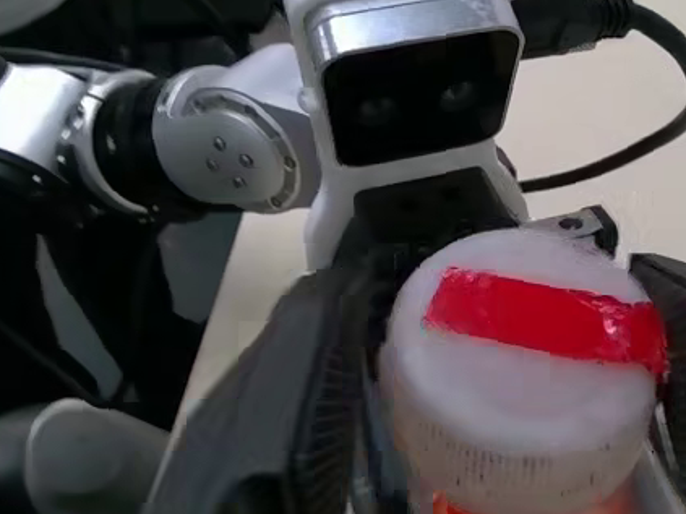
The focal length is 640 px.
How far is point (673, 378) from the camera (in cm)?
8.4
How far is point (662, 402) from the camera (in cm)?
8.8
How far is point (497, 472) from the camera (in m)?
0.080
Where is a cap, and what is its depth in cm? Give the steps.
Position in the image: (518, 346)
Opposite edges: (386, 341), (650, 412)
Apparent span = sqrt((650 - 386)^2 + (412 - 341)^2) = 273 px
Real span ≈ 3.6 cm
Depth = focal length * real span / apparent span = 640 * 3.6 / 273 = 8.4 cm
